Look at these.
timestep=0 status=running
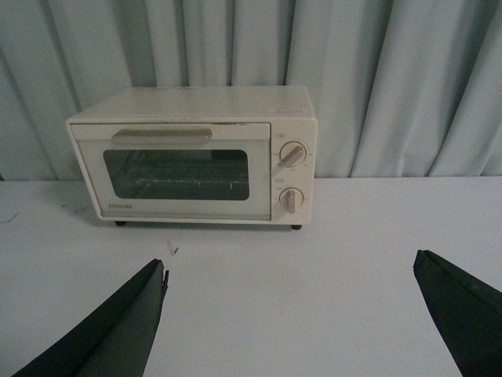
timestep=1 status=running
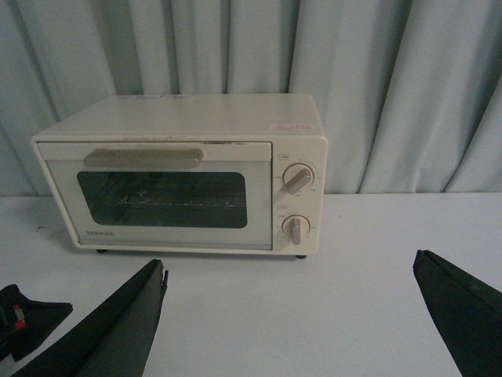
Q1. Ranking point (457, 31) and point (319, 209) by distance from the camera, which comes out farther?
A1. Point (457, 31)

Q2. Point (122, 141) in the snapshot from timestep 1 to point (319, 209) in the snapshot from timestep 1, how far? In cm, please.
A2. 25 centimetres

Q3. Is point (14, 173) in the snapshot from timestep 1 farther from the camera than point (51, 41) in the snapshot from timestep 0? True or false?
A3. True

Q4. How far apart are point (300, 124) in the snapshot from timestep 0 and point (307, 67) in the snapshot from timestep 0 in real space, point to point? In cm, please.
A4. 17 centimetres

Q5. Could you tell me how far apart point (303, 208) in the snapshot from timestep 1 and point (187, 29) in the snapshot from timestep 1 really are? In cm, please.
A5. 32 centimetres

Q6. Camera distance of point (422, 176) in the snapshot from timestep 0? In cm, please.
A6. 66 centimetres

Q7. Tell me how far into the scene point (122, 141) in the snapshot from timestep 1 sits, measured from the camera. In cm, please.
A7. 36 centimetres

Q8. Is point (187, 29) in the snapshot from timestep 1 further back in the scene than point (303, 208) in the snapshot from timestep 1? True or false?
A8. True

